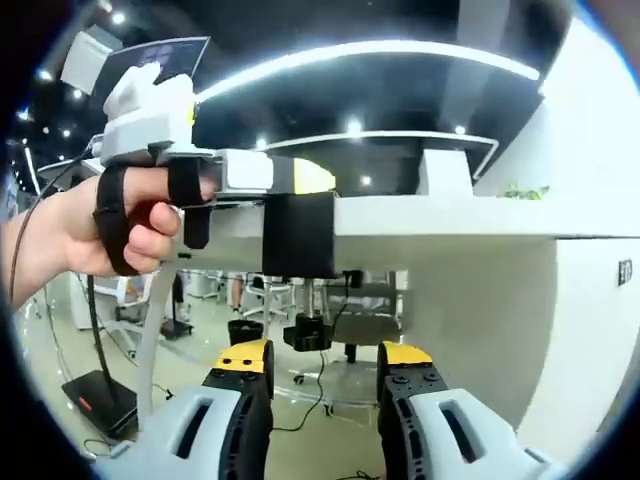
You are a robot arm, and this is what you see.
Compute the depth of pixel (299, 184) in camera coordinates.
14 cm
Compute the depth of pixel (392, 112) in camera coordinates.
255 cm
Compute the depth of the black fixture at (298, 236) in camera coordinates.
13 cm
Compute the depth of pixel (349, 378) in camera coordinates.
105 cm
Compute the depth of pixel (310, 68) in camera coordinates.
190 cm
Compute the depth of pixel (501, 168) in camera coordinates.
232 cm
What's the range from the camera to pixel (290, 79)?
206 cm
Pixel (348, 84) — depth?
215 cm
